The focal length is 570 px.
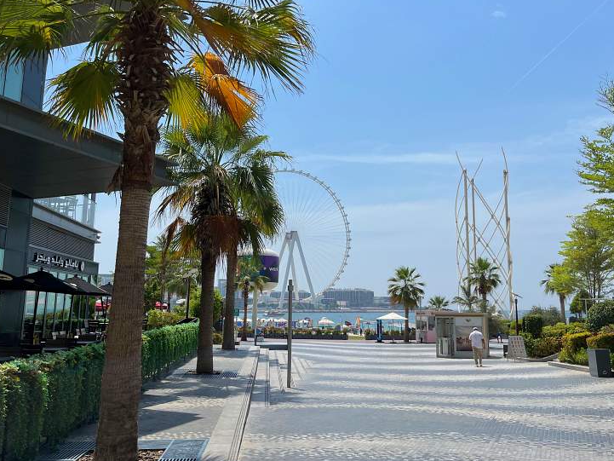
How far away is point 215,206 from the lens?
49.7ft

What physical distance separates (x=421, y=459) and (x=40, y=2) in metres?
7.51

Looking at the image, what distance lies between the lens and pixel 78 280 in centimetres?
2024

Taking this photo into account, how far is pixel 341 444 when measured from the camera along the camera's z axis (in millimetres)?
8217

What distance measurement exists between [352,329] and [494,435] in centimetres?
6638

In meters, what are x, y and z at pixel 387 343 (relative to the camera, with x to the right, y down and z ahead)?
(6.34, 8.96, 45.28)

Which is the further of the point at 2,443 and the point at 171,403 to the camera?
the point at 171,403

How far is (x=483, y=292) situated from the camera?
2065 inches

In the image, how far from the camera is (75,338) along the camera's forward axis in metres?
19.5

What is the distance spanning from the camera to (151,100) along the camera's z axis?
6966 millimetres

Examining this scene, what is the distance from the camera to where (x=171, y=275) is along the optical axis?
198 ft

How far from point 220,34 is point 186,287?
53099 mm

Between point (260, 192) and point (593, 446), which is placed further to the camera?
point (260, 192)

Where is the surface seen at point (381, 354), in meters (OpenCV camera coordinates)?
(4.09, 6.80, 31.56)

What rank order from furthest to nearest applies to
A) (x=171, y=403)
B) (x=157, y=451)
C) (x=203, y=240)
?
(x=203, y=240), (x=171, y=403), (x=157, y=451)

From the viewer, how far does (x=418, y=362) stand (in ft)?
83.6

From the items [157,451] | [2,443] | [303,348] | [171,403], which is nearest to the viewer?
[2,443]

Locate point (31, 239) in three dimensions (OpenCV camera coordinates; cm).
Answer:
(-1103, 37, 2319)

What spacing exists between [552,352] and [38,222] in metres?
23.0

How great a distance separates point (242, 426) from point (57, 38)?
6.27m

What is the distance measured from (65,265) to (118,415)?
74.7ft

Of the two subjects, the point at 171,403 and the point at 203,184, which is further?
the point at 203,184

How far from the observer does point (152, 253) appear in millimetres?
59377
